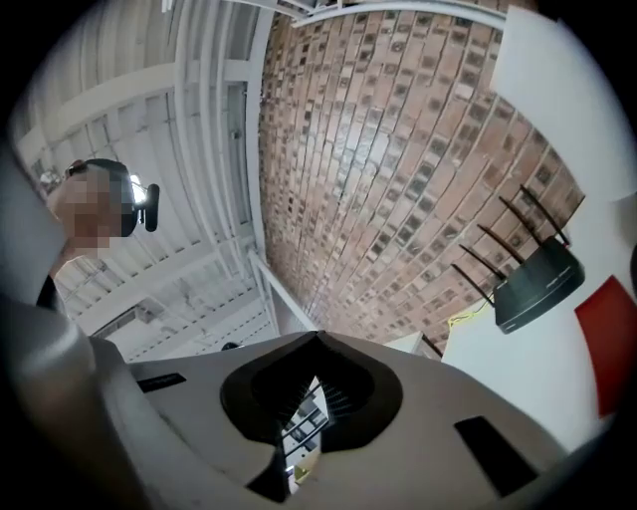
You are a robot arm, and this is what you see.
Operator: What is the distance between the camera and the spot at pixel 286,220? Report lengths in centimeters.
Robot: About 123.8 cm
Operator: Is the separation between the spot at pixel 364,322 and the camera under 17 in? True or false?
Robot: False
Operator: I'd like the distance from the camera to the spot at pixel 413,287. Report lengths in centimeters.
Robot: About 62.7 cm
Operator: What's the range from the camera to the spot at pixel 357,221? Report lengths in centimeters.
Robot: About 71.4 cm
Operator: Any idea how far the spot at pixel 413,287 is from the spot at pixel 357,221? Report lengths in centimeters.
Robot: About 41.2 cm
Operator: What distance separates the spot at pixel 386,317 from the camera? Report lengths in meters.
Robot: About 0.849 m
